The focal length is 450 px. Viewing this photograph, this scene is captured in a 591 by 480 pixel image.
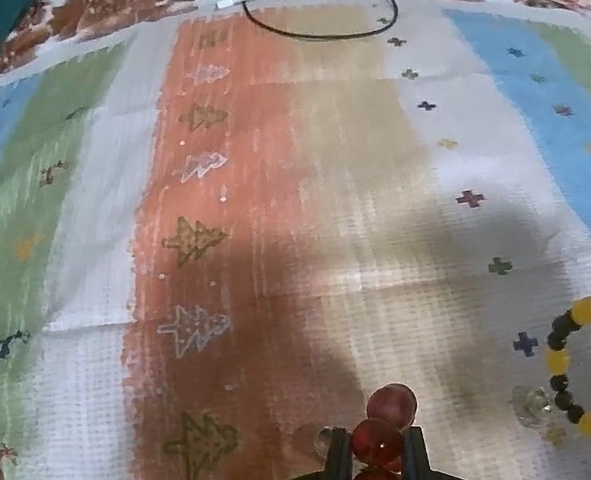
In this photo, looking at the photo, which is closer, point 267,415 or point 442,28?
point 267,415

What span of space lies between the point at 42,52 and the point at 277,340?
565 mm

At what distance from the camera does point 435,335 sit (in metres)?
0.239

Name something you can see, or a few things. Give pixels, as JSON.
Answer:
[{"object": "red bead bracelet", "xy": [379, 443]}, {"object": "small clear bead", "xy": [532, 401]}]

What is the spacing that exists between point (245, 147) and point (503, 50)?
0.318m

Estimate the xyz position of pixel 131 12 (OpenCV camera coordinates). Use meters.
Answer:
(-0.238, -0.327, 0.549)

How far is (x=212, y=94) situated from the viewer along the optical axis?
1.289 ft

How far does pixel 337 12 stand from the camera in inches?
19.30

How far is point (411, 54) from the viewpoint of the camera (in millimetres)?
426

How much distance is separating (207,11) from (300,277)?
1.375 ft

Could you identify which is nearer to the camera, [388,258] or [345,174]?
[388,258]

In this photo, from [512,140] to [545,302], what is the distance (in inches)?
6.25

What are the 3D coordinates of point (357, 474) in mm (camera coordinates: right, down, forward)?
(15, 61, 105)

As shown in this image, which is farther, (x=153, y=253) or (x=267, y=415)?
(x=153, y=253)

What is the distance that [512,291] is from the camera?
25.2 cm

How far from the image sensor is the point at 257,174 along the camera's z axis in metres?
0.325

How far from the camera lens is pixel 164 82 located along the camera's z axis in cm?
41.5

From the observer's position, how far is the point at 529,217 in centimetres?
28.7
